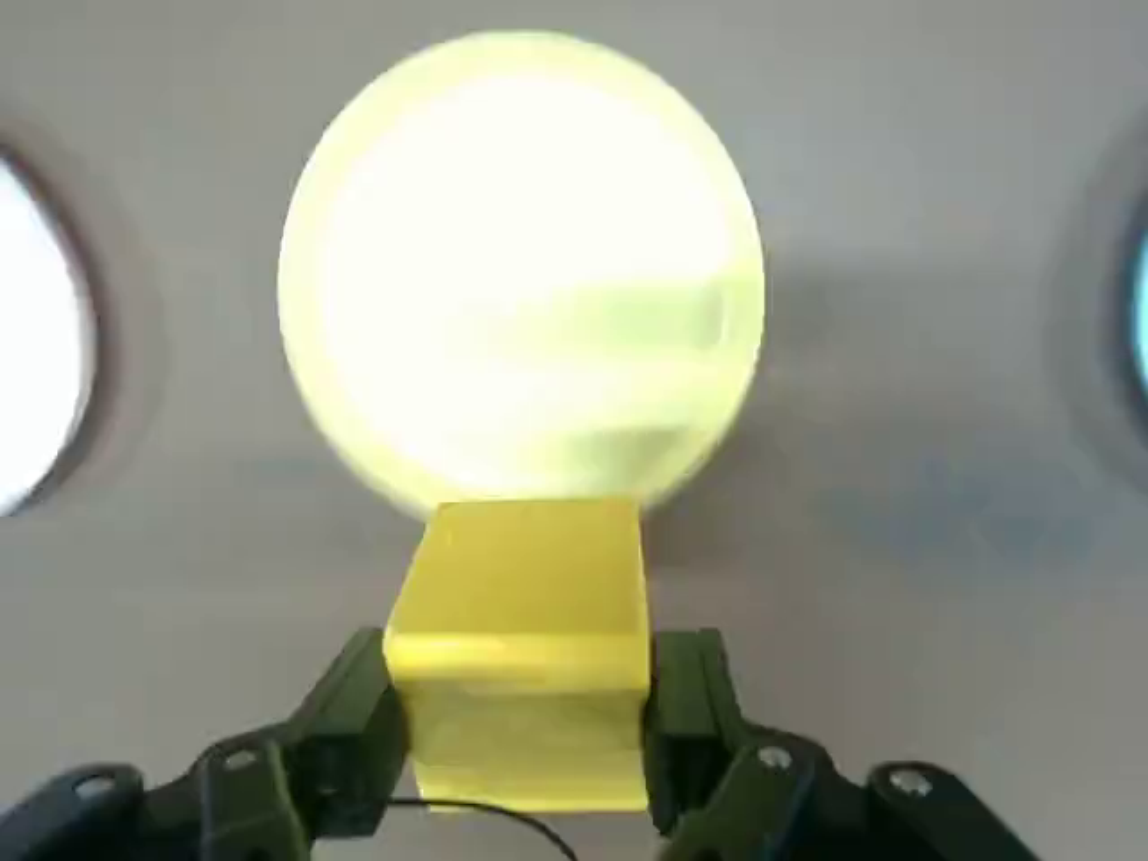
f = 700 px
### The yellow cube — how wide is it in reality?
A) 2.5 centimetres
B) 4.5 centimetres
B

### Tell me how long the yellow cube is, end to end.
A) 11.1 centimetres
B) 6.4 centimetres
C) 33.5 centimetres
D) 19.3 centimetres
B

